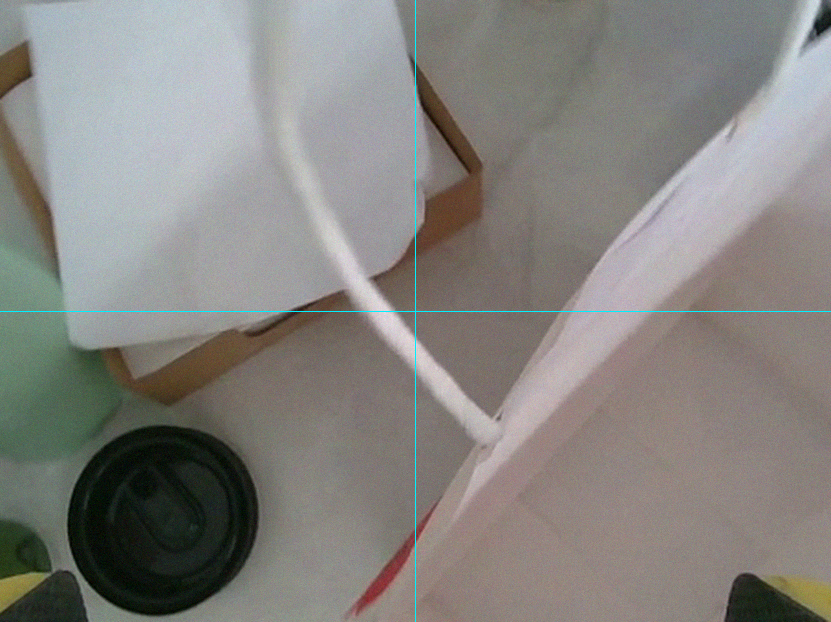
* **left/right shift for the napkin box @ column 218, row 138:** 9.6 cm to the left
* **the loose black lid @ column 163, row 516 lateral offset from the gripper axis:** 11.9 cm to the left
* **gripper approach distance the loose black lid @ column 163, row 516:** 21.8 cm
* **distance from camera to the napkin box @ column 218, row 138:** 38.2 cm
